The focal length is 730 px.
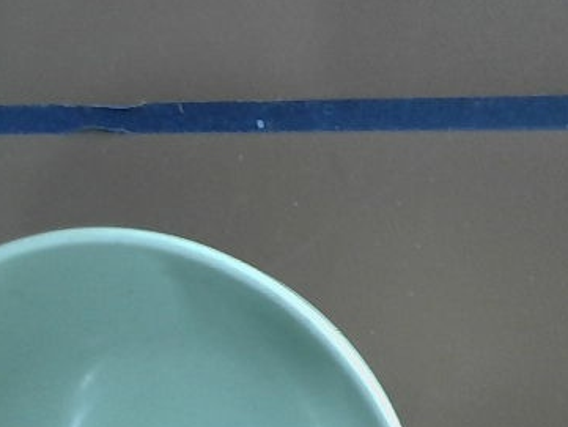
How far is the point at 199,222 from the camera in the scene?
0.238 metres

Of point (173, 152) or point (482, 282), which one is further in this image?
point (173, 152)

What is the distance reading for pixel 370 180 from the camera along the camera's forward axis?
0.722 feet

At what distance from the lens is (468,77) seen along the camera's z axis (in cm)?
20.9

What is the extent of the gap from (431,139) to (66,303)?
0.110 meters

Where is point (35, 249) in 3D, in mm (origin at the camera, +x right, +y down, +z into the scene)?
(-58, 8, 180)

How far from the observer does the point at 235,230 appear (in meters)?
0.234

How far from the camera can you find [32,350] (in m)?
0.192

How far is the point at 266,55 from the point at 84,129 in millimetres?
67

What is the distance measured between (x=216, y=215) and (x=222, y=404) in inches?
2.44

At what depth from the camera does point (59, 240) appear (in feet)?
0.592

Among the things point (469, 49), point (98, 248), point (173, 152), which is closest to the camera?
point (98, 248)

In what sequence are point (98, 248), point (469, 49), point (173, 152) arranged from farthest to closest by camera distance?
point (173, 152), point (469, 49), point (98, 248)

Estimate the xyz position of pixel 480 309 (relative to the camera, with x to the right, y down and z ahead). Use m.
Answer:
(0.058, 0.028, 0.213)

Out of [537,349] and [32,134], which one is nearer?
[537,349]

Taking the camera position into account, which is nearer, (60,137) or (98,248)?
(98,248)

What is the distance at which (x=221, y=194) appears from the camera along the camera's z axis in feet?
0.770

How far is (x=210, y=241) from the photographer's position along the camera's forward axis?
0.237 meters

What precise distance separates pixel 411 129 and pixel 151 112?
0.278ft

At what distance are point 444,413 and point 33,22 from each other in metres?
0.183

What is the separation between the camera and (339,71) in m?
0.221

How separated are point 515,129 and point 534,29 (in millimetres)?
30

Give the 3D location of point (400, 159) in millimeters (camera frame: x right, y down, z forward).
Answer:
(35, -16, 217)
